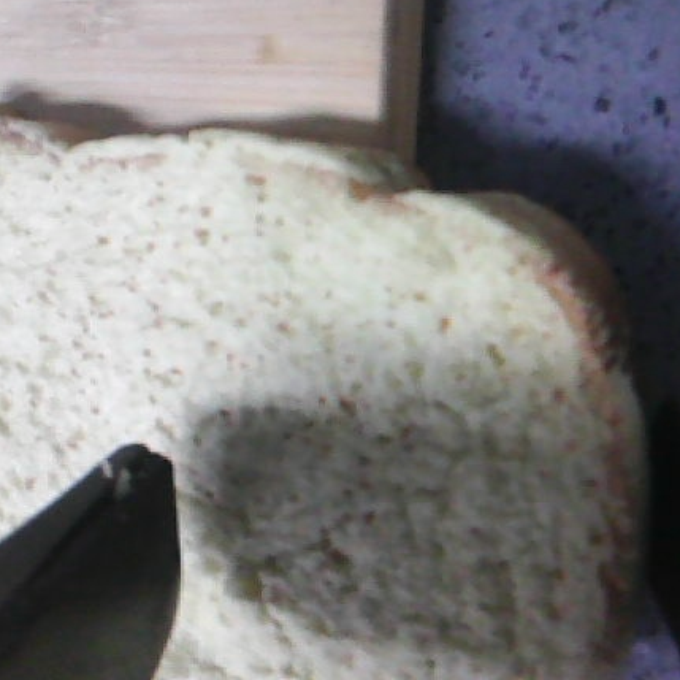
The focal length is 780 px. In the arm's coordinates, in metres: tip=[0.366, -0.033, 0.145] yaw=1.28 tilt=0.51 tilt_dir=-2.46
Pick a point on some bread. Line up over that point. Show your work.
Bread: pixel (371, 363)
Going straight down, the gripper lands at: (406, 495)
Gap right in the image ≈ -0.004 m
Gap up in the image ≈ 0.020 m
Image right, in the arm's axes = (cos(yaw), sin(yaw)) = (cos(1.28), sin(1.28)) = (0.287, 0.958)
Image up, in the arm's axes = (-sin(yaw), cos(yaw)) = (-0.958, 0.287)
Move = gap right · image right + gap up · image up = -0.004 · (0.287, 0.958) + 0.020 · (-0.958, 0.287) = (-0.020, 0.002) m
Goal = tip + move = (0.366, -0.033) + (-0.020, 0.002) = (0.346, -0.031) m
Distance to move = √((-0.020)² + 0.002²) = 0.02010 m
Lined up to begin with (within 0.02 m)? 0.02010 ≥ 0.02, so no
